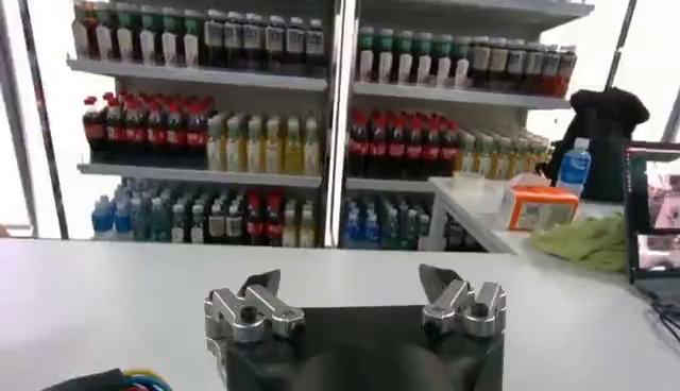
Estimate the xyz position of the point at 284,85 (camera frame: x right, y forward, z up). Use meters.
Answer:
(-0.215, 1.260, 0.418)

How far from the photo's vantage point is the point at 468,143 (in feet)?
4.57

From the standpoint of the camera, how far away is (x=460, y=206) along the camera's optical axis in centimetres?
96.6

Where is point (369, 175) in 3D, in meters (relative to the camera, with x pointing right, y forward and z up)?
(0.100, 1.397, 0.104)

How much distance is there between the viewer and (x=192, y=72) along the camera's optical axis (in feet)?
4.01

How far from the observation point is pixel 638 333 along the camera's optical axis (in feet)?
1.58

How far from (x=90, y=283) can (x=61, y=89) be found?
1.83 metres

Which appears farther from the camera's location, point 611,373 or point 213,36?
point 213,36

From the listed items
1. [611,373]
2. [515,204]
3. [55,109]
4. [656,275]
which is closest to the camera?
[611,373]

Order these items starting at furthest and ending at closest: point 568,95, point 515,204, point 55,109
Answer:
1. point 55,109
2. point 568,95
3. point 515,204

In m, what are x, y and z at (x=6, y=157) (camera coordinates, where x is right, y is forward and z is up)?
(-1.815, 1.875, 0.238)

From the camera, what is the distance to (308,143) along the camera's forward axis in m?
1.33

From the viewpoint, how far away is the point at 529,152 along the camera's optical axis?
143.0cm

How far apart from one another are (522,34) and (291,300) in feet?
5.59

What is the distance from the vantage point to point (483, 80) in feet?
4.53

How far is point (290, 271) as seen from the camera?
1.828ft

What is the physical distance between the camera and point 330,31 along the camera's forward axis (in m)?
1.22

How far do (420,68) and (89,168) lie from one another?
1277 mm

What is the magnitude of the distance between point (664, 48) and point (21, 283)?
287.3 cm

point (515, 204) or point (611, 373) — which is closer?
point (611, 373)

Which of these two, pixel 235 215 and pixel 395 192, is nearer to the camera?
pixel 235 215

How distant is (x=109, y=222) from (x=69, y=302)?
1079mm

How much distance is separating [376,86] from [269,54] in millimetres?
407
